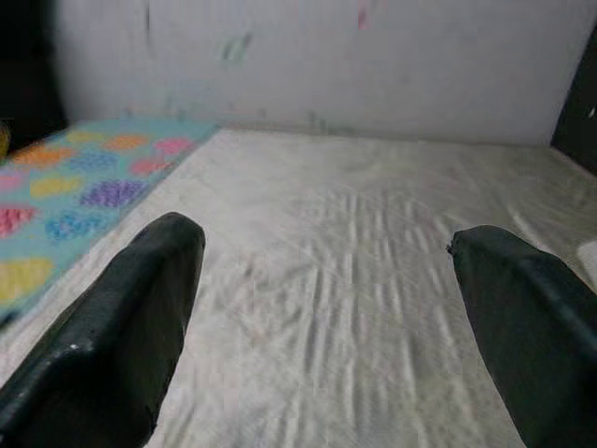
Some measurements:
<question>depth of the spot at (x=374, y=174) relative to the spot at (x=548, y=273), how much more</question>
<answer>1.013 m.</answer>
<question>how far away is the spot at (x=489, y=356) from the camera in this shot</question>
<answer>0.088 m.</answer>
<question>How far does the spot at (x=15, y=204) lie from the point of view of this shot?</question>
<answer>0.884 m.</answer>
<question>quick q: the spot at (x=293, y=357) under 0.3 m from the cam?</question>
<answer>No.</answer>
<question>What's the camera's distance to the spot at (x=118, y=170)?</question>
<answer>1.056 m.</answer>
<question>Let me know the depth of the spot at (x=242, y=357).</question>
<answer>0.528 m.</answer>
